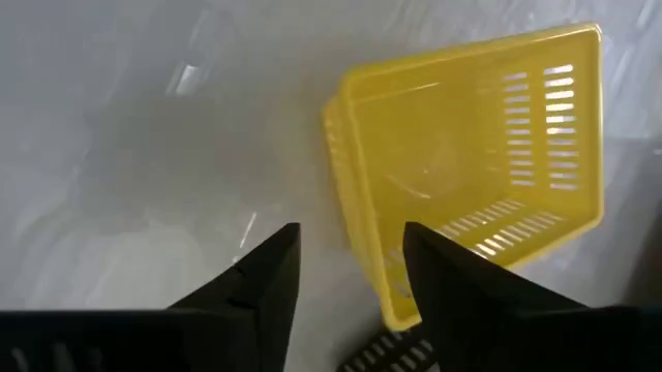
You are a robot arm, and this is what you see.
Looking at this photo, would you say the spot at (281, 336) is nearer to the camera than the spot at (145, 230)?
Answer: yes
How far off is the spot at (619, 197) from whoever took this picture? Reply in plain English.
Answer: From the look of it, the spot at (619, 197) is 293 mm from the camera.
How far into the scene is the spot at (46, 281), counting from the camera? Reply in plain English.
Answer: The range from the camera to the spot at (46, 281) is 145 mm.
